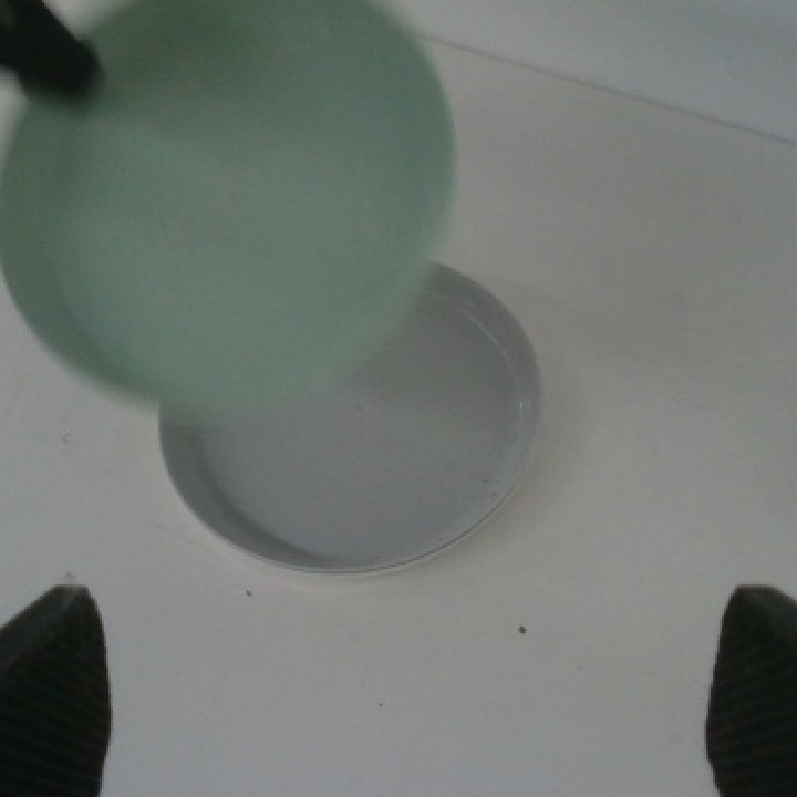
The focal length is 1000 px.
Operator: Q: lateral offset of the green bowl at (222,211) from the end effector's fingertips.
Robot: 0.063 m left.
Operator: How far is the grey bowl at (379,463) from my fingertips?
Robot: 0.358 m.
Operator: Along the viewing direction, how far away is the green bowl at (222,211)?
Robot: 0.408 m.
